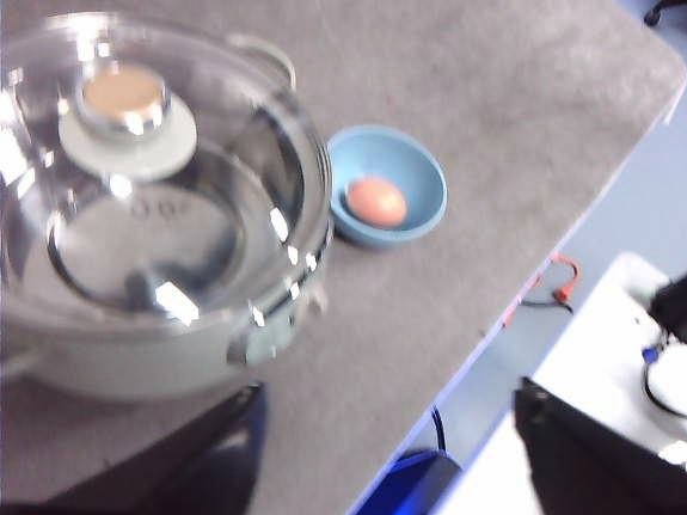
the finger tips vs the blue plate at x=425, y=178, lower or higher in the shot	lower
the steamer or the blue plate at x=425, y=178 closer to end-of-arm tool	the steamer
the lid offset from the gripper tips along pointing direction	306 mm
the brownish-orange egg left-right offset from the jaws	left by 15 mm
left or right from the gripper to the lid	left
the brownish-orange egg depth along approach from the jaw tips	371 mm
